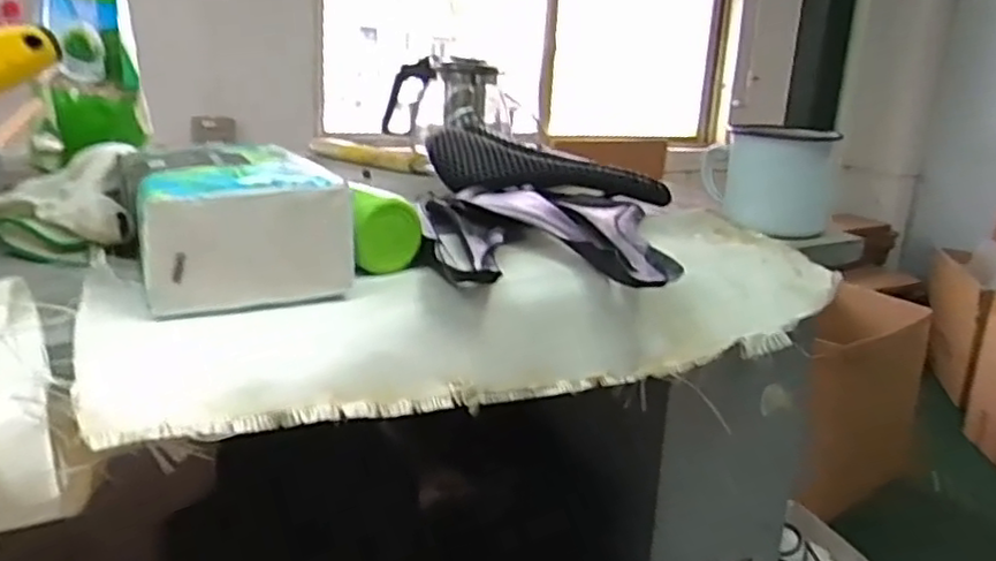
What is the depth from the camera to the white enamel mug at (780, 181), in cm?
69.8
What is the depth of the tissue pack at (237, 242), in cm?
42.4
